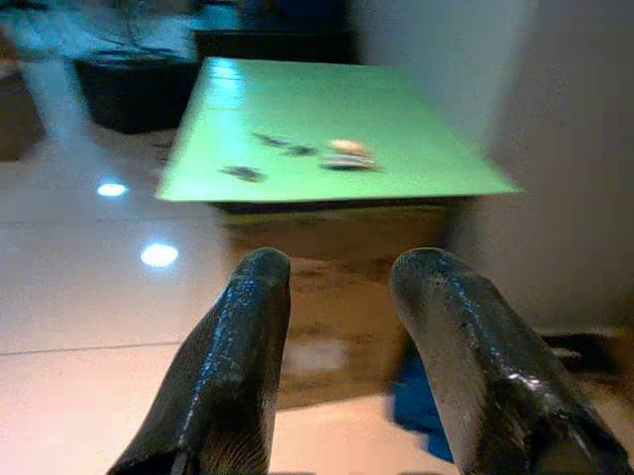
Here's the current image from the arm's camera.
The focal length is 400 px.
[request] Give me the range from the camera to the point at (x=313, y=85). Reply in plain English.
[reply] Estimated at 33.8 inches.
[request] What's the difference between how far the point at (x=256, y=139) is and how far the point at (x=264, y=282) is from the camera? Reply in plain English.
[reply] 21.4 inches.
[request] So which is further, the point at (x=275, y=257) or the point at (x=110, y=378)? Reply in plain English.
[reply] I'd go with the point at (x=110, y=378).
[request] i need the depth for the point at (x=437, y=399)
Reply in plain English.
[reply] The point at (x=437, y=399) sits about 3.3 inches away.
